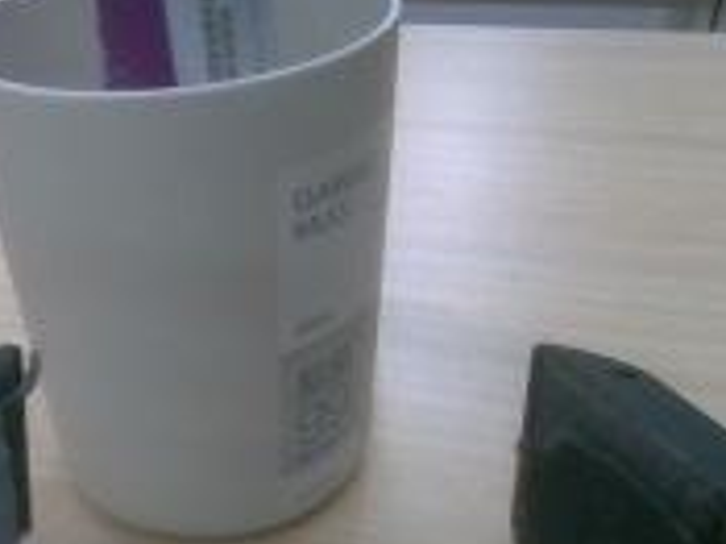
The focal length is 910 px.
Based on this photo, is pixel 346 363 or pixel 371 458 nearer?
pixel 346 363

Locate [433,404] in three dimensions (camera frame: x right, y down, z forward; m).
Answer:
(0.016, 0.032, 0.222)

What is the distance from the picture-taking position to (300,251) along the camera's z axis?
0.145 m

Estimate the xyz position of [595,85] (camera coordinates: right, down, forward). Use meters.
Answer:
(0.091, -0.075, 0.397)

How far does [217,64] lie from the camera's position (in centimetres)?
13.9

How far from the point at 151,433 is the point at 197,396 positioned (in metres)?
0.014

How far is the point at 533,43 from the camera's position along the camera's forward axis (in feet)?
1.447

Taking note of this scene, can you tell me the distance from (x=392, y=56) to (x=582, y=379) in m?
0.074

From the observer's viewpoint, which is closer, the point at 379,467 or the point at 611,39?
the point at 379,467

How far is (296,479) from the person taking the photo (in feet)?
0.573

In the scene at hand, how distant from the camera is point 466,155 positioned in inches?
13.42

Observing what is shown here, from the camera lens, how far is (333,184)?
5.67 inches

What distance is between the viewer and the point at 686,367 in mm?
237

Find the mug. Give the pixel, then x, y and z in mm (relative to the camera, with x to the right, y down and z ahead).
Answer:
(197, 242), at (-26, -4, 137)

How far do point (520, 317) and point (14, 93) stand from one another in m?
0.162

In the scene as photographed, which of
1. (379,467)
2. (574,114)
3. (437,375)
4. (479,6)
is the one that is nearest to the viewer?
(379,467)

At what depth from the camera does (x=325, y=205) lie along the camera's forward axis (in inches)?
5.68

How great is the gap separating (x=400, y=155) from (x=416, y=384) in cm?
13.3
